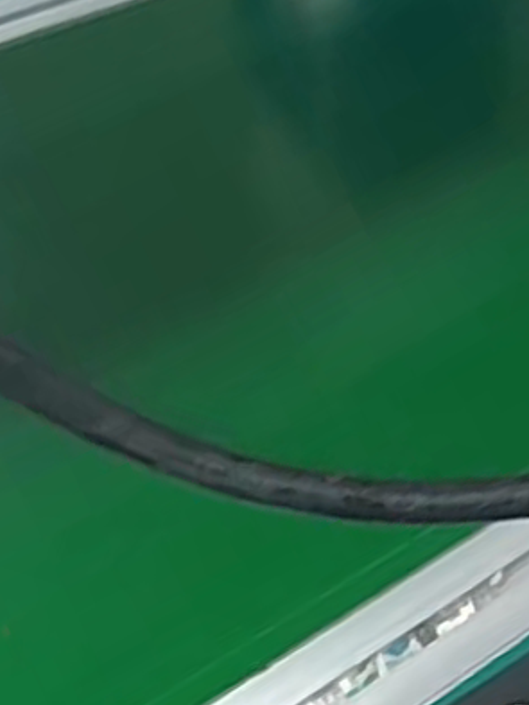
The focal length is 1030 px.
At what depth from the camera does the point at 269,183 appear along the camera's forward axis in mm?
2738

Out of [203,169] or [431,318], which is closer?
[431,318]

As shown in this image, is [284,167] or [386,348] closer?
[386,348]

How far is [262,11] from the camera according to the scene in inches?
99.92

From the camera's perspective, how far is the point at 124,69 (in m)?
2.656

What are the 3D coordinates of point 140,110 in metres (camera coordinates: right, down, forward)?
(-0.321, -0.631, 2.709)

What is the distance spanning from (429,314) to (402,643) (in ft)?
3.942

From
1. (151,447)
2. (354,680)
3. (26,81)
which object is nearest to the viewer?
(151,447)

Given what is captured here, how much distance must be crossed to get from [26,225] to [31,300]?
204 millimetres

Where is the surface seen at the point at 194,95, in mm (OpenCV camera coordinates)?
(-178, -658, 2663)

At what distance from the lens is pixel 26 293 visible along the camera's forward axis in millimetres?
2810

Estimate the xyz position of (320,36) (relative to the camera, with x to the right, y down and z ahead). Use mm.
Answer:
(133, -748, 2447)

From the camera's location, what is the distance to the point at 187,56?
8.640ft

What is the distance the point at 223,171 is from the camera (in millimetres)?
2756

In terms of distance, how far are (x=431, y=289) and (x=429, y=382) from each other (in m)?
0.142

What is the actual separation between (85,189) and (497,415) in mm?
1577

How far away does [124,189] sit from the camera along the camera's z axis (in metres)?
2.762

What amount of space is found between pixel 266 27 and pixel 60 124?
1.944 feet

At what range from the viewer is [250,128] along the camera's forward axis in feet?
8.819

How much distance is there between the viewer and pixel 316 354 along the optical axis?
1681 mm

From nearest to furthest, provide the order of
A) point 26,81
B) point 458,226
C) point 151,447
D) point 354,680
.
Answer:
point 151,447 < point 354,680 < point 458,226 < point 26,81

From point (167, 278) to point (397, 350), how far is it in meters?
1.397

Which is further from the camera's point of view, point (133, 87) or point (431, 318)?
point (133, 87)
